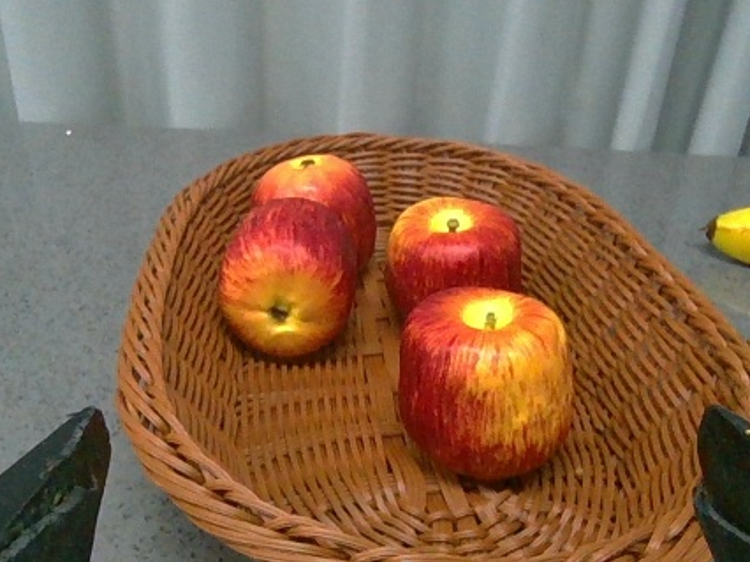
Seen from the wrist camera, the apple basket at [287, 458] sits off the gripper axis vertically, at fourteen centimetres down.
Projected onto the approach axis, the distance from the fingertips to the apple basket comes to thirteen centimetres.
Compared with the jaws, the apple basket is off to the left.
